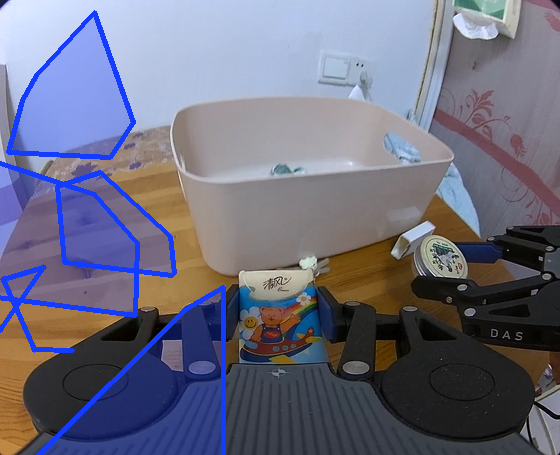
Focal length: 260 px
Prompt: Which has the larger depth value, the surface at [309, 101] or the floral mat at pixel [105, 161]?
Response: floral mat at pixel [105, 161]

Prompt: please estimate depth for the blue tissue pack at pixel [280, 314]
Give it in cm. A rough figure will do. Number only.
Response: 13

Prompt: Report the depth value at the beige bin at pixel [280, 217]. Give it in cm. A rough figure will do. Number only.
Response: 20

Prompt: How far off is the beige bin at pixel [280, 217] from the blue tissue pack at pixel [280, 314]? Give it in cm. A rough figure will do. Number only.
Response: 8

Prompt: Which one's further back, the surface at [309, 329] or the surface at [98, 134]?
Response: surface at [98, 134]

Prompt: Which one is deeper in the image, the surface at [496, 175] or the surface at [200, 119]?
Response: surface at [496, 175]

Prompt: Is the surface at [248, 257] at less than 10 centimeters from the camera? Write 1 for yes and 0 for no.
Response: 0

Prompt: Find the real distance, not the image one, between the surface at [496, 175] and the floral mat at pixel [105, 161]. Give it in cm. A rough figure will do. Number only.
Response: 96

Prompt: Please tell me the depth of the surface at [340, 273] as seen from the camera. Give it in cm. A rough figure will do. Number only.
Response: 26

